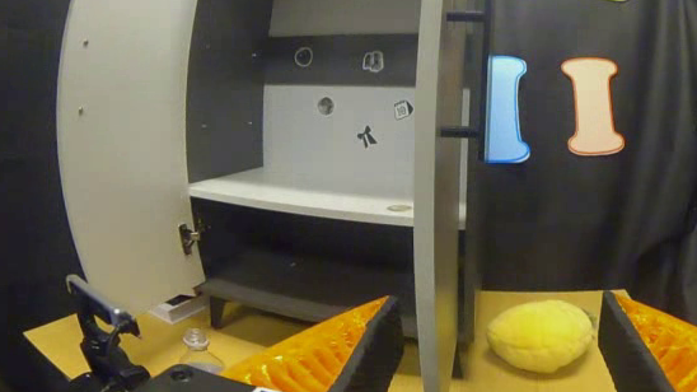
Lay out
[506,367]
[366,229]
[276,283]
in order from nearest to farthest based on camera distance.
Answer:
[506,367], [276,283], [366,229]

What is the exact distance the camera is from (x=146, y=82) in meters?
0.58

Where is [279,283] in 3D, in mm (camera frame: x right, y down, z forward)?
(-137, 183, 746)

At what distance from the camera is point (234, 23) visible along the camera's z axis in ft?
2.52

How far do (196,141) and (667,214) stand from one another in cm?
119.3

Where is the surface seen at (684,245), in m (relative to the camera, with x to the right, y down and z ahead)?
(0.933, 0.210, 0.872)

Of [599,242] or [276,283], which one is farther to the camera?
[599,242]

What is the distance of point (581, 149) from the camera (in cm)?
95.9

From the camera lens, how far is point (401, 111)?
0.83 meters

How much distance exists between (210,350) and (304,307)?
9.91 inches

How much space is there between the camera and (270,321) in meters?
0.83

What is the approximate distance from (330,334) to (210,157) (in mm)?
702

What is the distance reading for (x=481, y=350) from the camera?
69.7 centimetres

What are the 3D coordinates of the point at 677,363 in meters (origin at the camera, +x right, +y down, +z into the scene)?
(0.085, 0.061, 0.080)

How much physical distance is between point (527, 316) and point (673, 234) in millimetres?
701

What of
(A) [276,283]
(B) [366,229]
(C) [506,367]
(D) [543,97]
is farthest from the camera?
(D) [543,97]

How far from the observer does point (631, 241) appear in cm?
95.6

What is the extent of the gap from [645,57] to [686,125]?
0.869ft

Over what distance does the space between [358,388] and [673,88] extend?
1.22 metres

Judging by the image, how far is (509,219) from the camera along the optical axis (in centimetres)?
106.1

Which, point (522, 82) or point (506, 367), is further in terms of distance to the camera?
point (522, 82)

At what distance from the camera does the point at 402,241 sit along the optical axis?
82.7cm

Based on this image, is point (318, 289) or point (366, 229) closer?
point (318, 289)
